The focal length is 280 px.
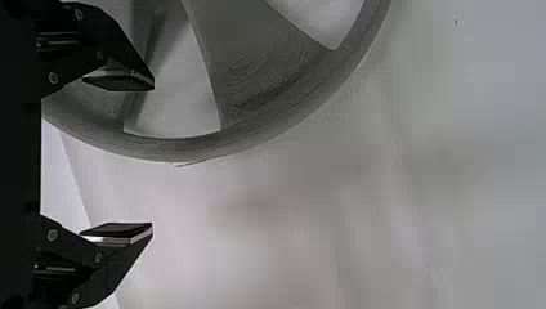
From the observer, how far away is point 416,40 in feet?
0.657

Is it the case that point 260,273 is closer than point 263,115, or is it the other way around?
point 263,115

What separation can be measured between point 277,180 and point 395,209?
3.61 inches

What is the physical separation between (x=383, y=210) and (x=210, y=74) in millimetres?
166

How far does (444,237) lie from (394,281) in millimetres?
50

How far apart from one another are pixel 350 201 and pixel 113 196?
190mm

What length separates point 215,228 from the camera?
0.729 ft

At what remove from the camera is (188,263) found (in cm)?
22.6

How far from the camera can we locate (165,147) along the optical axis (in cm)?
17.6

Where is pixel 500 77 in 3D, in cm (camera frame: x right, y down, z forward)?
(16.0, -5.6, 19.5)

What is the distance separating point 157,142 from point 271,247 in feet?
0.381

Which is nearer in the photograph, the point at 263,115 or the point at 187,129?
the point at 263,115

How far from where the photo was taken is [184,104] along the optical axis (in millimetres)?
216

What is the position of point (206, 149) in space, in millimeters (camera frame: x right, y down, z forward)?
(-43, -4, 175)

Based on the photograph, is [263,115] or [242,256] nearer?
[263,115]

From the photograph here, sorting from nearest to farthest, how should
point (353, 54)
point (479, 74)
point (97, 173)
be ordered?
point (353, 54) < point (479, 74) < point (97, 173)

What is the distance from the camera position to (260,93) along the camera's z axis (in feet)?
0.657

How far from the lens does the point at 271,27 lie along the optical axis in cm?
19.9

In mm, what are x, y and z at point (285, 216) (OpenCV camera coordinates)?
(8, 47, 217)

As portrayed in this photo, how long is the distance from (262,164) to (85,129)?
0.399ft

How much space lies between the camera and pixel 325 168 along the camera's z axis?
21.2 centimetres

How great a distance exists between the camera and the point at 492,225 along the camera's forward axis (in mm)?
201

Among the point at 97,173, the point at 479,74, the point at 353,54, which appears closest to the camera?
the point at 353,54
